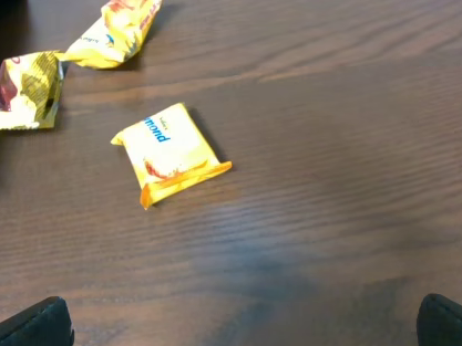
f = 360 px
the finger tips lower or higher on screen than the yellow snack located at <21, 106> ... Lower.
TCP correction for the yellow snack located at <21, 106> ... Left by 16 cm and up by 2 cm.
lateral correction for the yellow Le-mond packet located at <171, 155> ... Left.
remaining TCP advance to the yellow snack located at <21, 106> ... 19 cm.
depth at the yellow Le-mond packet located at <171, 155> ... 23 cm.
